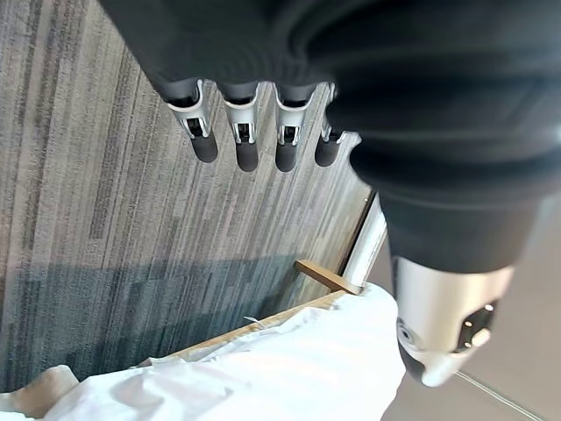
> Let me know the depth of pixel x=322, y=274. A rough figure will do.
1.26m
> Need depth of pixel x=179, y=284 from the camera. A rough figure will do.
0.82m
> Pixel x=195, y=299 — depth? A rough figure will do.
0.90m
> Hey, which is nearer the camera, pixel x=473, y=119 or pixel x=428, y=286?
pixel x=473, y=119
